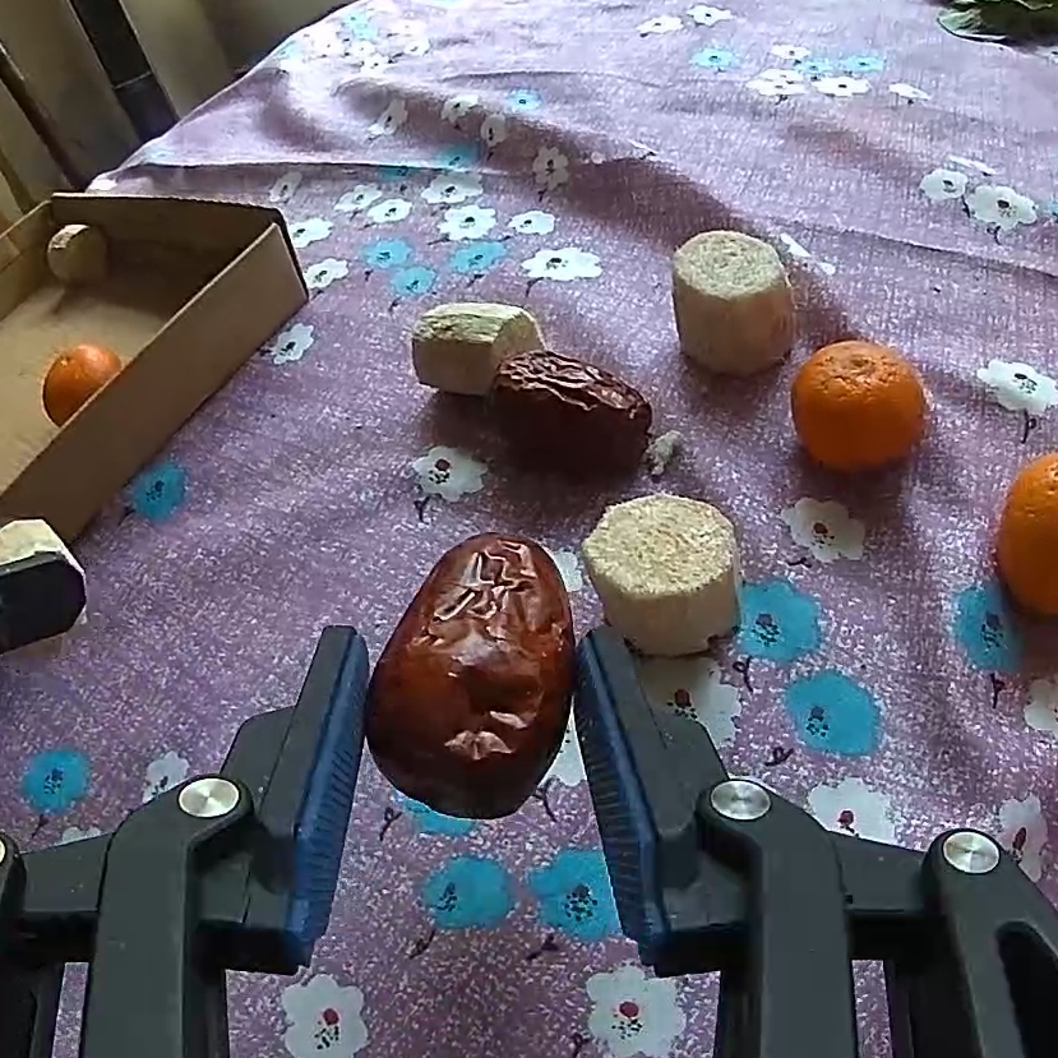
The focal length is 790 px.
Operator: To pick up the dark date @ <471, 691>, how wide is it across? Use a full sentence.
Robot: The real width of the dark date @ <471, 691> is roughly 3.0 cm.
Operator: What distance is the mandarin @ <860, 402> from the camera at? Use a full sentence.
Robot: The picture puts the mandarin @ <860, 402> at a depth of 17.0 cm.
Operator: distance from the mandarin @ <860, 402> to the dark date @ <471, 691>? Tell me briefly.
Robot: The mandarin @ <860, 402> and the dark date @ <471, 691> are 12.0 cm apart.
